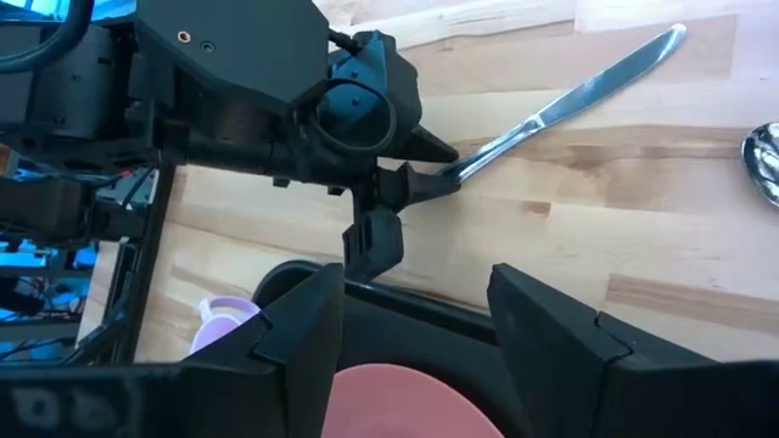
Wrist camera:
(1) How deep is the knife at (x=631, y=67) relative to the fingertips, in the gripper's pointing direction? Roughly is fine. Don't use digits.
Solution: eight inches
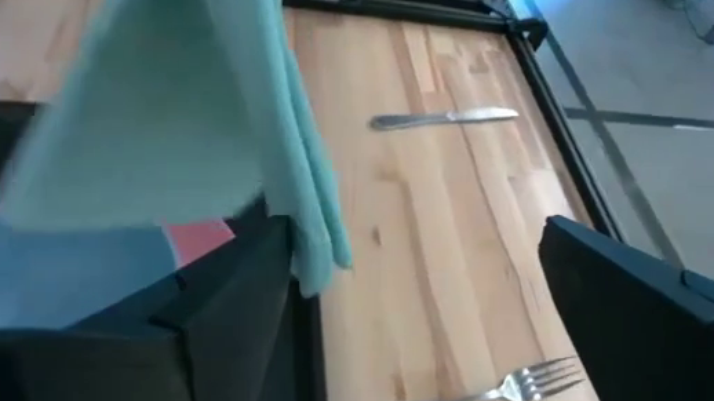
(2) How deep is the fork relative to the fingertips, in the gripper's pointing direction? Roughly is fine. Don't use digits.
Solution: nine inches
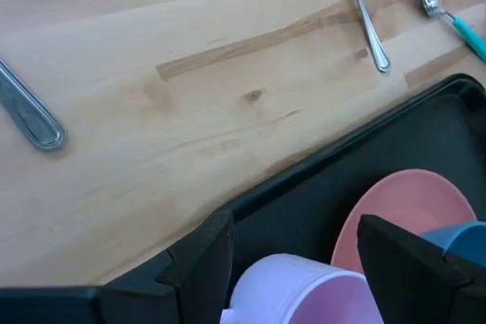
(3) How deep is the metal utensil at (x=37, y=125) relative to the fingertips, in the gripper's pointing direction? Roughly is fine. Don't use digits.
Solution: four inches
